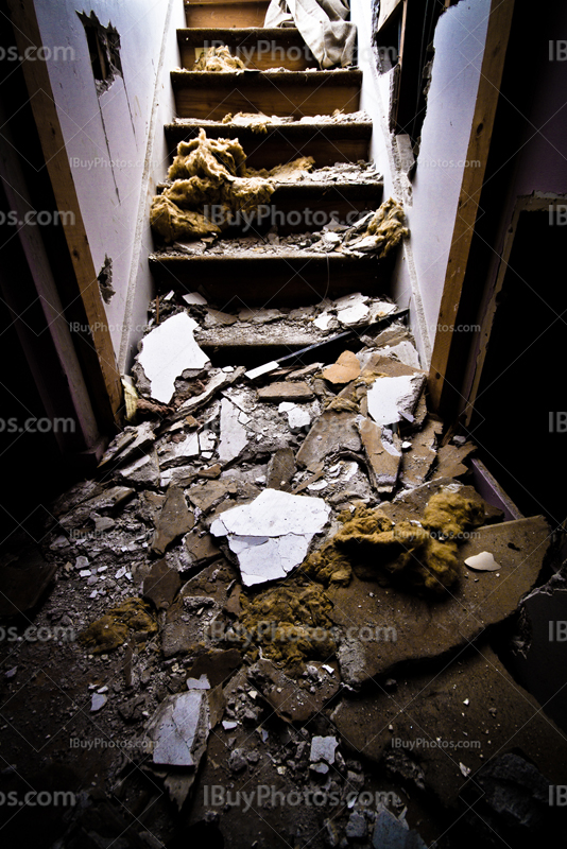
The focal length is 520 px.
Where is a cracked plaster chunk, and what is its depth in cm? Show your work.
Pixel: (272, 533)
Edges: (234, 552), (326, 505)
Apparent size = √((326 − 234)² + (552 − 505)²) = 103 px
Actual size ≈ 26.3 cm
Depth = focal length × actual size ÷ apparent size = 520 × 26.3 ÷ 103 = 132.8 cm
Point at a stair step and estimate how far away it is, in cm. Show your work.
Pixel: (271, 276)
Edges: (154, 276), (390, 278)
Apparent size = √((390 − 154)² + (278 − 276)²) = 236 px
Actual size ≈ 92.5 cm
Depth = focal length × actual size ÷ apparent size = 520 × 92.5 ÷ 236 = 203.8 cm
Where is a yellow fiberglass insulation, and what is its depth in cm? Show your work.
Pixel: (399, 546)
Edges: (302, 567), (482, 520)
Apparent size = √((482 − 302)² + (567 − 520)²) = 186 px
Actual size ≈ 44.0 cm
Depth = focal length × actual size ÷ apparent size = 520 × 44.0 ÷ 186 = 123.0 cm
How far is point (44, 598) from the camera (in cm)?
124.2
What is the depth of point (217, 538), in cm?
132.5
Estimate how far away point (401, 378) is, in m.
1.695
